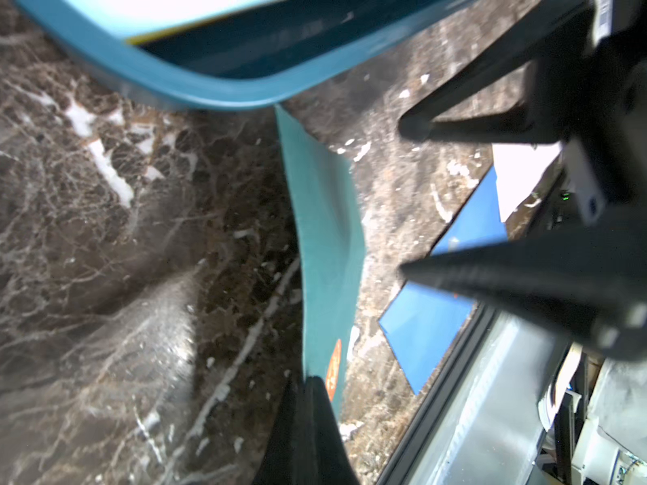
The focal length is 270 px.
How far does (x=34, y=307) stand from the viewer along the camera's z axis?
3.64 inches

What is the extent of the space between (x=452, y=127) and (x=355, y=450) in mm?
238

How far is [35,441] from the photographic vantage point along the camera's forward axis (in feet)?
0.324

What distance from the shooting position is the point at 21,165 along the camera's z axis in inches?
3.33

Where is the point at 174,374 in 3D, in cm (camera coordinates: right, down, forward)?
(-7.4, 6.1, 12.9)

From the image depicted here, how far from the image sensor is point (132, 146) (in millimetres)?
104

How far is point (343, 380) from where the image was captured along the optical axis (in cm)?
20.4

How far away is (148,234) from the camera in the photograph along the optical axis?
11.3 cm

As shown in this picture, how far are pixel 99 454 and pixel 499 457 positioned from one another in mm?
582

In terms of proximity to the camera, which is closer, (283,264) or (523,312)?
(523,312)

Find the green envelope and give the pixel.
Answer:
(326, 235)

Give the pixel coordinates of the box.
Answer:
(211, 95)

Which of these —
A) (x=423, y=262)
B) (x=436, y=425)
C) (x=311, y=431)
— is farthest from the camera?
(x=436, y=425)

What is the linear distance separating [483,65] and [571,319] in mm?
95

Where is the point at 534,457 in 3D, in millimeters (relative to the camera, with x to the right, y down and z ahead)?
(448, 430, 638)

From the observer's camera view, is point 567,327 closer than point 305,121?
Yes

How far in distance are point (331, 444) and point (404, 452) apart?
0.277 metres

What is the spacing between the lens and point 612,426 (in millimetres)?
883

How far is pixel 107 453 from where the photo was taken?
0.116 metres
